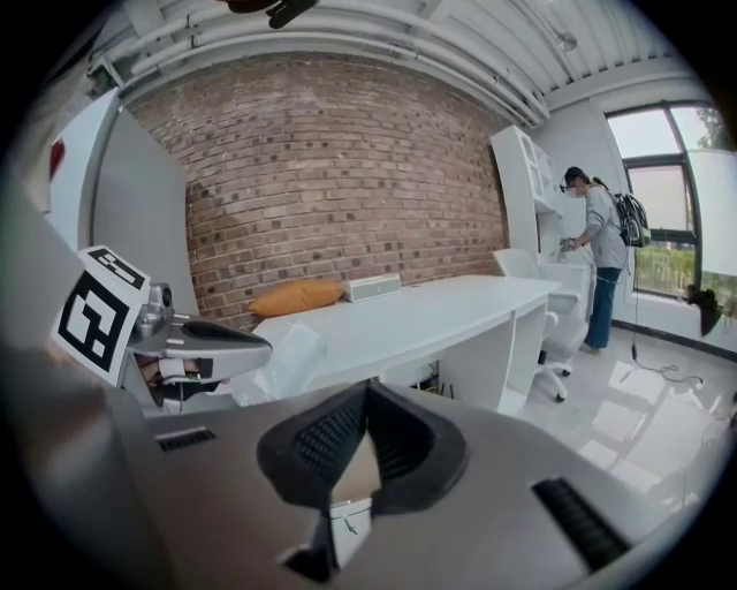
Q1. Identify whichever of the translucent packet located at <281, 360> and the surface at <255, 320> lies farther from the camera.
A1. The surface at <255, 320>, I'd say.

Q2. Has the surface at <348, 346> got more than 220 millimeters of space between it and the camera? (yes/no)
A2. yes

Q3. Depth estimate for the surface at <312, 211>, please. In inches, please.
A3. I'd estimate 29.9 inches.

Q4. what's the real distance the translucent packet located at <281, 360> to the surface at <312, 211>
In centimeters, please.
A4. Approximately 78.3 centimeters.

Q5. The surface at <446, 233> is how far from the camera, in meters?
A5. Close to 1.031 meters.

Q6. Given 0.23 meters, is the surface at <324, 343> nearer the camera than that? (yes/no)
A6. yes

